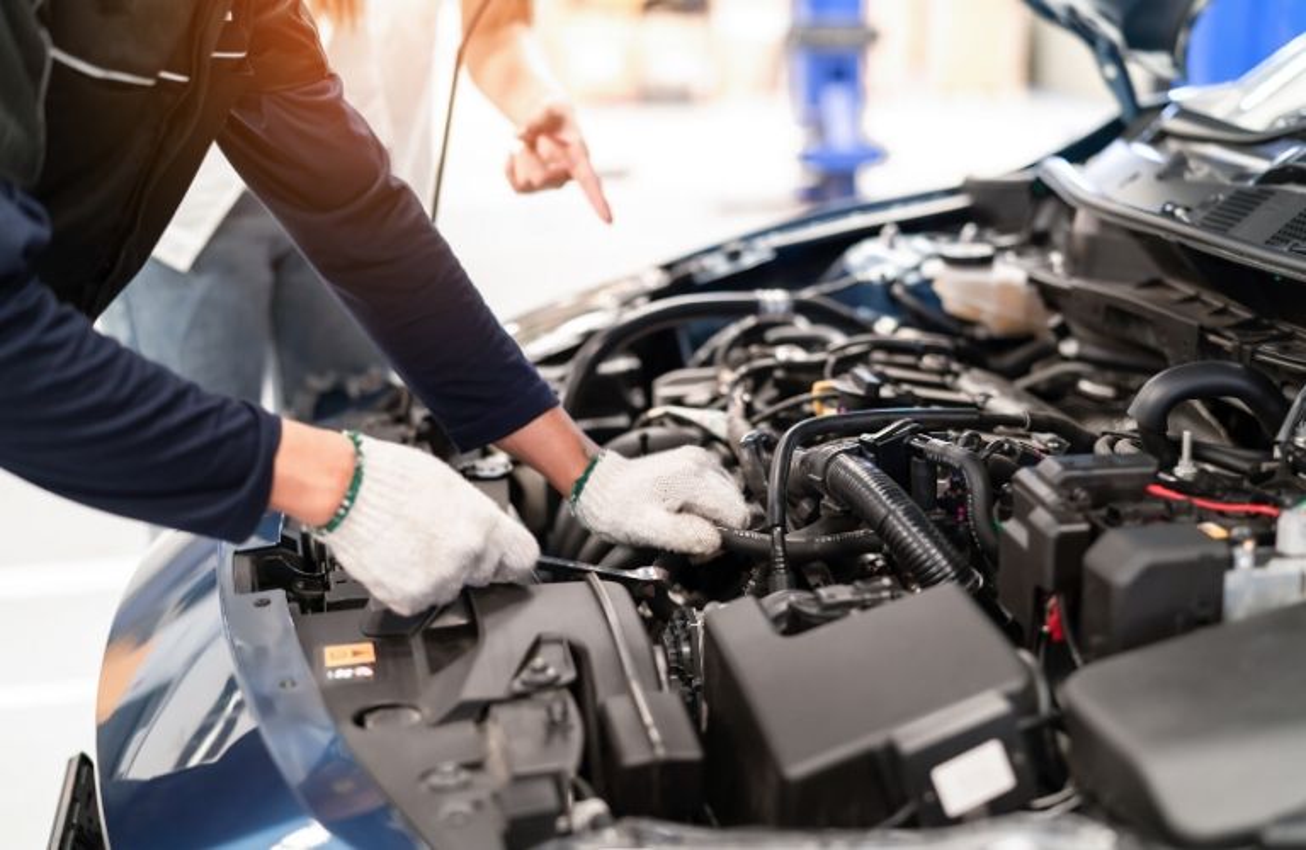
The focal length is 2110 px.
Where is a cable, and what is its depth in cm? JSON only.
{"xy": [1213, 502], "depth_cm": 143.0}
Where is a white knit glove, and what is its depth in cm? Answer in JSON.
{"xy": [425, 532], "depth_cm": 145.4}
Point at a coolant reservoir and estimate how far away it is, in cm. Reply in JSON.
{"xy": [985, 289], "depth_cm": 211.1}
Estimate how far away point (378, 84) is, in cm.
229.4
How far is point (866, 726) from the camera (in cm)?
127.2
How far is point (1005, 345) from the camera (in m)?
2.13
